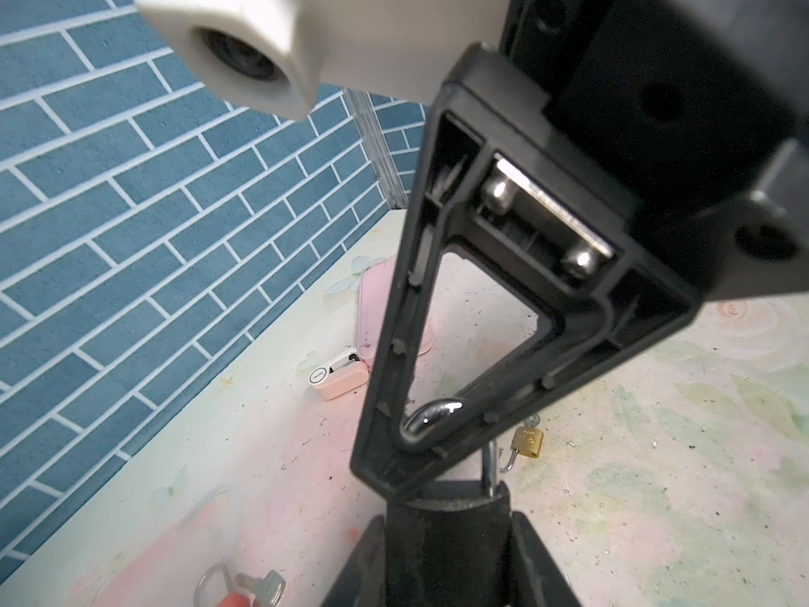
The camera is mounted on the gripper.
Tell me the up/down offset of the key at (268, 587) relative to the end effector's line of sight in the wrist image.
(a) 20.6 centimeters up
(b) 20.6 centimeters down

b

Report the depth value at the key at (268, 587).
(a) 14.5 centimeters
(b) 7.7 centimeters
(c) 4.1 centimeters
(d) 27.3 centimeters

d

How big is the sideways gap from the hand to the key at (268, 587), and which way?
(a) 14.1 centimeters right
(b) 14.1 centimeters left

b

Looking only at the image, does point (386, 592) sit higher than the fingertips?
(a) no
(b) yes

a

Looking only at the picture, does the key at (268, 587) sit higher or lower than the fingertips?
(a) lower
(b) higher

a

